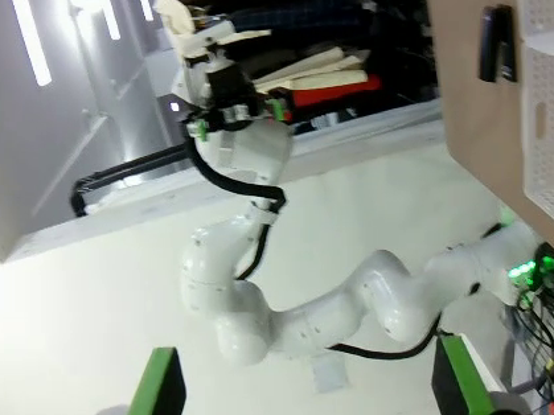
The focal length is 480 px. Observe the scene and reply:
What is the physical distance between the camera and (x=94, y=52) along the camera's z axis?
3997 millimetres

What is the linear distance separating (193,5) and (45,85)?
1735 millimetres

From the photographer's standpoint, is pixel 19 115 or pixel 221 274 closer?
pixel 221 274

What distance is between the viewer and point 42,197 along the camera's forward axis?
269.6cm

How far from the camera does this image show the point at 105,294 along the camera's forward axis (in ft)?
7.08

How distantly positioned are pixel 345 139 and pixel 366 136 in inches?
4.13

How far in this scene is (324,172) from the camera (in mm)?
2038

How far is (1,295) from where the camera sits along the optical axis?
2.11 metres

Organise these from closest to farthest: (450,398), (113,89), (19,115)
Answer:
1. (450,398)
2. (19,115)
3. (113,89)

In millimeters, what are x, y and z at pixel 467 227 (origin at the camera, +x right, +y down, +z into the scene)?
(936, 100, 2236)

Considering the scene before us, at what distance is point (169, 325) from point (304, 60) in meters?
1.38

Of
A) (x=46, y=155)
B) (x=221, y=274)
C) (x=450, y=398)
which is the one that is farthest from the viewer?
(x=46, y=155)

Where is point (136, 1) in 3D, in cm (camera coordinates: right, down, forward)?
(-178.1, -257.7, 549.2)

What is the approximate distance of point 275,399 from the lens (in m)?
2.51

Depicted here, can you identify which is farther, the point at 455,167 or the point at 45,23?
the point at 45,23

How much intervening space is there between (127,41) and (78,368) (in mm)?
3985

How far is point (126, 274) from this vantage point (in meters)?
2.12

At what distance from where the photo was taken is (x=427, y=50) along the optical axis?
9.530 ft

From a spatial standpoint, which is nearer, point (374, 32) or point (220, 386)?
point (374, 32)

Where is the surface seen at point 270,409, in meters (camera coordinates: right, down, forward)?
(-0.046, 1.133, 2.540)

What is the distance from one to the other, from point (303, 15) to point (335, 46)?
251mm

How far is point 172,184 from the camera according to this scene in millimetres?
2376

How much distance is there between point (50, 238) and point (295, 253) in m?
1.20
